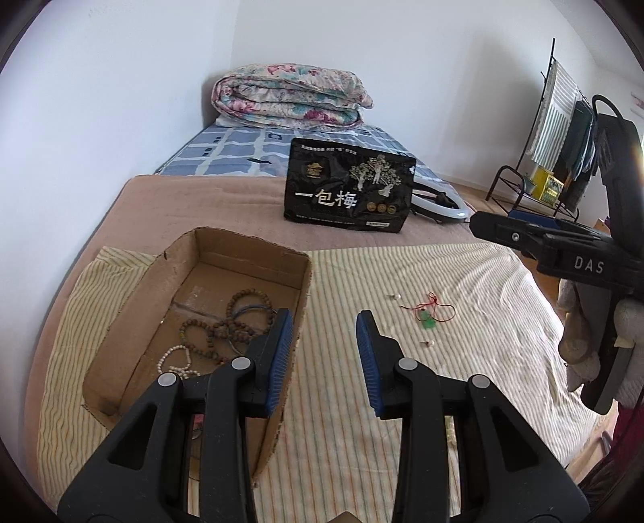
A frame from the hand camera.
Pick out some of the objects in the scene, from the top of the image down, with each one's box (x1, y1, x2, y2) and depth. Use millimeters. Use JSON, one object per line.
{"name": "black clothes rack", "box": [485, 38, 580, 222], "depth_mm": 1534}
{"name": "folded floral quilt", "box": [212, 64, 373, 130], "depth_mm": 941}
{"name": "black snack bag", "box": [284, 138, 416, 233], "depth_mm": 427}
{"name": "brown cardboard box", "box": [83, 227, 311, 478], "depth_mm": 302}
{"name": "white pearl bracelet", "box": [157, 344, 200, 379], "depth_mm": 205}

